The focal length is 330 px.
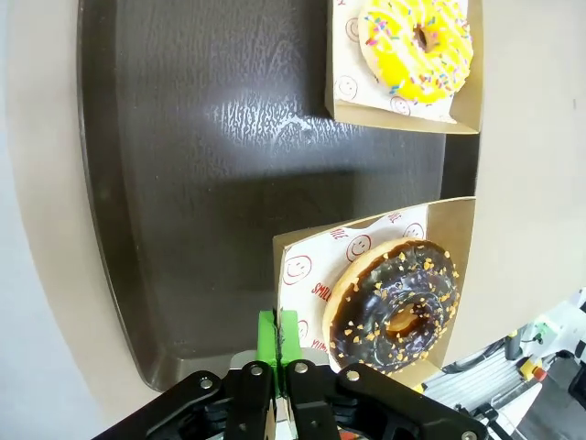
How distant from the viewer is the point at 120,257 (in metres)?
0.205

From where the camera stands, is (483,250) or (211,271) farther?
(483,250)

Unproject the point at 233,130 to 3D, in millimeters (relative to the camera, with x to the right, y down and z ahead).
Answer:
(-36, -63, 210)

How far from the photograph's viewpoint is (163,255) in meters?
0.224

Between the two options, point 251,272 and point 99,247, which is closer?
point 99,247

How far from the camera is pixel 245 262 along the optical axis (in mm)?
244

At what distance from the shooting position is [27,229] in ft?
0.609

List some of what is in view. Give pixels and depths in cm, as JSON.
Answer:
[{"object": "yellow donut", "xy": [417, 47], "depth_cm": 18.1}, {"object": "chocolate donut", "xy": [394, 307], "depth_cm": 15.9}]

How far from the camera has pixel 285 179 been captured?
232mm

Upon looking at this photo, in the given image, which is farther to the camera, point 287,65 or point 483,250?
point 483,250

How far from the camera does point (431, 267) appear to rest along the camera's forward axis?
164mm

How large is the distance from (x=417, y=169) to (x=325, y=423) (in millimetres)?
231

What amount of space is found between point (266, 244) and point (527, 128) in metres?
0.315

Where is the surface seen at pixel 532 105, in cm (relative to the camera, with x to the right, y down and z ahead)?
(27.7, -13.6, 28.6)

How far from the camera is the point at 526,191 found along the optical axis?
0.322 meters

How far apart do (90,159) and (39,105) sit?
0.198 ft

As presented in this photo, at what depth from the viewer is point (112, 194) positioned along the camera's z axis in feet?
0.632

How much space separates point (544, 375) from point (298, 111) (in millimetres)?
1112
